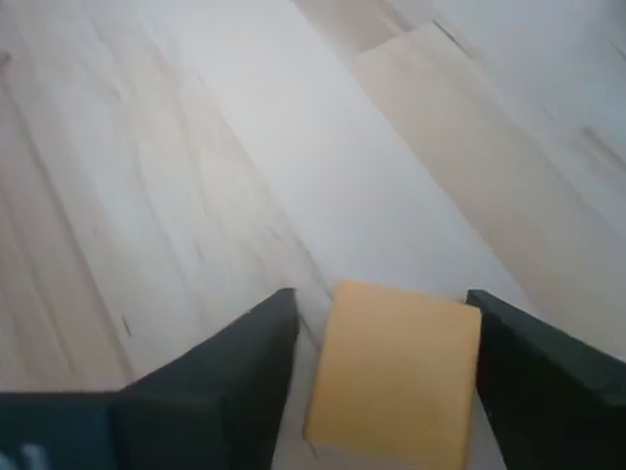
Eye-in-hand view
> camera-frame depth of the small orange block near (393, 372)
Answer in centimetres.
7.2
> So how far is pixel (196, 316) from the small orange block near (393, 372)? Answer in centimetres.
5.5
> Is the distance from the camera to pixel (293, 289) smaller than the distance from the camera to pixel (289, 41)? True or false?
true
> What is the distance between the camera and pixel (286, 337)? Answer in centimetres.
9.4
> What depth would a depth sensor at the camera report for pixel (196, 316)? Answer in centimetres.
10.7
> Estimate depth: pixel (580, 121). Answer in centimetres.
12.4
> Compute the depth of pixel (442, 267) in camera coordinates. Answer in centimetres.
10.9
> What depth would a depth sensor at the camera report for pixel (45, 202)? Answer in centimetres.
12.2
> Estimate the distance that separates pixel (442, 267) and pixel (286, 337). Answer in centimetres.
4.5
